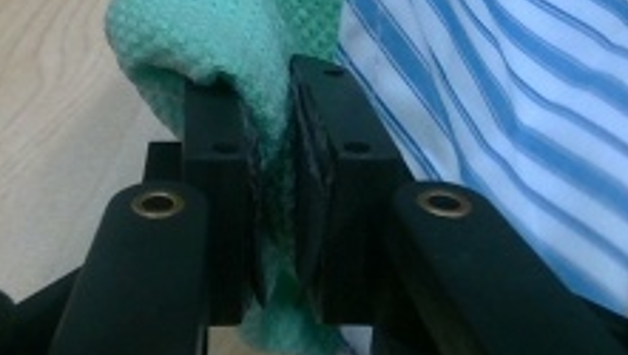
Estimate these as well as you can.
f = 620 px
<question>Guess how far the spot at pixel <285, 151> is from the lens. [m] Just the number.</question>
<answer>0.097</answer>
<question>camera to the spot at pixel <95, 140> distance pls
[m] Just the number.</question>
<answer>0.172</answer>
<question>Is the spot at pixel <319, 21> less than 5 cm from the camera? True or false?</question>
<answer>false</answer>
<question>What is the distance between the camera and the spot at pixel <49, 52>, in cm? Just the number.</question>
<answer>18.0</answer>
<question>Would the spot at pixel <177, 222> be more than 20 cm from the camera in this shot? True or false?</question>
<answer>false</answer>
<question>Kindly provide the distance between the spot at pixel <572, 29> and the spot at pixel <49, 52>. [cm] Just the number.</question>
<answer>14.3</answer>
